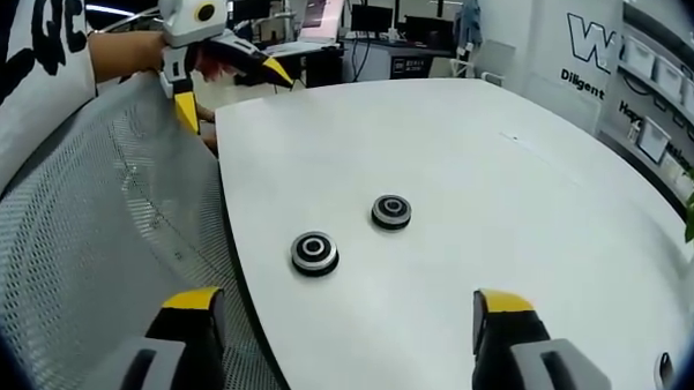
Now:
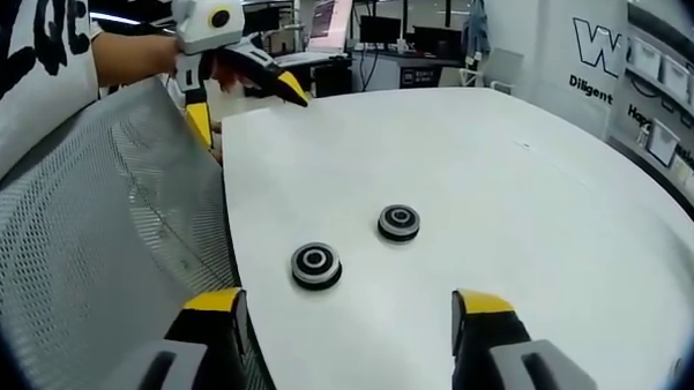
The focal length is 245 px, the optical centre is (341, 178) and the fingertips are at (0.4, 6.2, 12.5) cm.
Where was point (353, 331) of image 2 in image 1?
[352, 316]
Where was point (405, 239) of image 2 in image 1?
[398, 227]
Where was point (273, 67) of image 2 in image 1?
[257, 55]
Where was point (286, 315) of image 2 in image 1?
[288, 302]
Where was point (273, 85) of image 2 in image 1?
[258, 72]
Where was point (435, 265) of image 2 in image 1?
[428, 256]
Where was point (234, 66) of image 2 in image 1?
[220, 56]
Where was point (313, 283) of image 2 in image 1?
[312, 270]
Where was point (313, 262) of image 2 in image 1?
[312, 250]
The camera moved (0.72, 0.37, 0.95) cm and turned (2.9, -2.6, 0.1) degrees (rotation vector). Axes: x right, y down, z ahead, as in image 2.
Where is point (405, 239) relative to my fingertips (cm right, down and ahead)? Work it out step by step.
In image 1: (398, 227)
Lens distortion: small
With the camera's turn undone = (398, 227) rotated by (-2.9, 2.6, -0.1) degrees = (411, 241)
Shift in x = 411 - 405 = 6 px, too small to triangulate
Depth by eye ≈ 23.4 cm
Right of the camera ≈ 6.5 cm
Down from the camera ≈ 6.1 cm
From the fingertips = (right, down, depth) - fingertips = (6.5, 6.1, 23.4) - (0.4, 6.2, 12.5) = (6.1, -0.1, 10.9) cm
Would closing now pinch that exact spot? no
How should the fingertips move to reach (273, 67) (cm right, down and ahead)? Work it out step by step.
In image 1: (257, 55)
Lens distortion: too large to triangulate
Depth by eye ≈ 22.6 cm
Right of the camera ≈ -7.0 cm
Down from the camera ≈ -11.4 cm
From the fingertips = (right, down, depth) - fingertips = (-7.0, -11.4, 22.6) - (0.4, 6.2, 12.5) = (-7.4, -17.6, 10.1) cm
Would closing now pinch that exact spot? no
